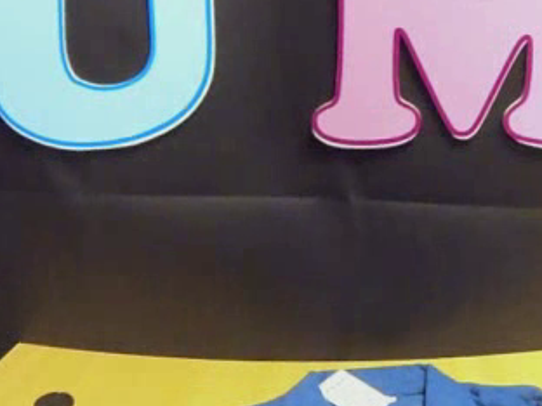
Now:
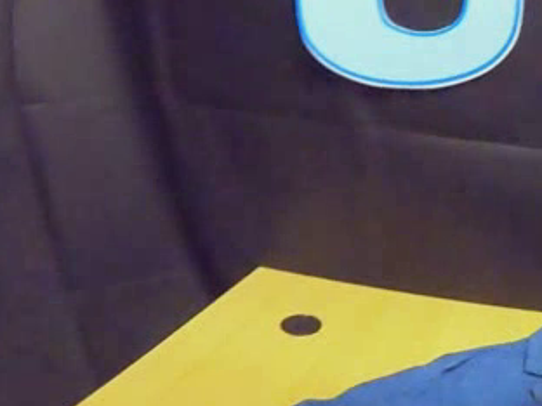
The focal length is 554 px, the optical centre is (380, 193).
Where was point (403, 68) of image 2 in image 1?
[96, 127]
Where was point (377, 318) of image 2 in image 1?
[128, 390]
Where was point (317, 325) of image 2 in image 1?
[69, 402]
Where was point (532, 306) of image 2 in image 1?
[291, 358]
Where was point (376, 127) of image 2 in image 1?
[83, 193]
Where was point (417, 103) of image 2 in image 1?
[119, 163]
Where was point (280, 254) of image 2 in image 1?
[33, 329]
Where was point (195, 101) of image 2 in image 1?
out of view
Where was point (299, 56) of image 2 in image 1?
out of view
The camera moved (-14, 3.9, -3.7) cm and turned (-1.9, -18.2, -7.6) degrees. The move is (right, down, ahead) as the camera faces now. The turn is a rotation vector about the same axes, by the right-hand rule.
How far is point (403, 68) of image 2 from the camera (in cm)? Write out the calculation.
Same point in image 1: (96, 127)
Lens distortion: too large to triangulate
Depth ≈ 65.4 cm
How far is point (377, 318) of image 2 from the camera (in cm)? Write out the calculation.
Same point in image 1: (128, 390)
Lens distortion: too large to triangulate
Depth ≈ 68.4 cm
